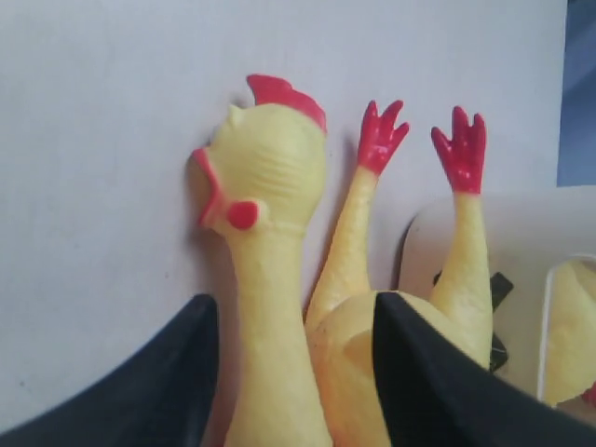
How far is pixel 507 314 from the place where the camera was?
230 mm

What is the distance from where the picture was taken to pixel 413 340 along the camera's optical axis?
9.0cm

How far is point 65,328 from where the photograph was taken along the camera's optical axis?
0.567 ft

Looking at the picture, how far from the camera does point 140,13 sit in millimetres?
194

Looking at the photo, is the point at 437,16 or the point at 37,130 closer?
the point at 37,130

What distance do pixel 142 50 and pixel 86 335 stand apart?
117mm

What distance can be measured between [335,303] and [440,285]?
2.19 inches

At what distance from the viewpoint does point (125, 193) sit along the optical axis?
0.188 metres

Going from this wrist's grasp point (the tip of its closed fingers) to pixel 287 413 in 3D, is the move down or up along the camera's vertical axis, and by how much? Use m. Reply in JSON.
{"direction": "down", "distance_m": 0.046}

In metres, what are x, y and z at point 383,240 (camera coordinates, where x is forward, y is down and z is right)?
(0.292, 0.023, 0.056)

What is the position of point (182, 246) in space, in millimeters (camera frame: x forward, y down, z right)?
(203, 19, -50)

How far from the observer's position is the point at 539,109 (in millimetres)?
441

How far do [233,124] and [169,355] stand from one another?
0.131 m

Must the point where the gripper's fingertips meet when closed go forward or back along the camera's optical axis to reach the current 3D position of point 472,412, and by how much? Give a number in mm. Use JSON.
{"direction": "back", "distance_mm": 54}

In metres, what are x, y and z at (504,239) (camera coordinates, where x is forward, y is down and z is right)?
(0.243, 0.019, 0.109)

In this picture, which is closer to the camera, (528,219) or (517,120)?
(528,219)

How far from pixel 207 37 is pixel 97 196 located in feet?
0.292

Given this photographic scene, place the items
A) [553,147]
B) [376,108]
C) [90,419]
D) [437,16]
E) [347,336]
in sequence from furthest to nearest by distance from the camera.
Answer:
[553,147]
[437,16]
[376,108]
[347,336]
[90,419]

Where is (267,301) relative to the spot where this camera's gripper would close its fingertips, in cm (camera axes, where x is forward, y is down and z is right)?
(6.2, 0.7, -1.1)

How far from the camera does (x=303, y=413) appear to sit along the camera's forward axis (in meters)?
0.173

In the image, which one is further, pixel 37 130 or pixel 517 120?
pixel 517 120

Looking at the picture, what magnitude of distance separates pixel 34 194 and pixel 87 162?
0.85 inches

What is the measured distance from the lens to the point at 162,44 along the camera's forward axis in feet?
0.656

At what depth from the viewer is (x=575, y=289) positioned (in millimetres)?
271

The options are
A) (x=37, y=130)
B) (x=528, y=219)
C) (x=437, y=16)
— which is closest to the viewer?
(x=37, y=130)

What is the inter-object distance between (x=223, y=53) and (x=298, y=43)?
0.162ft

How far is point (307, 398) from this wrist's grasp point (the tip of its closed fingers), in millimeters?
70
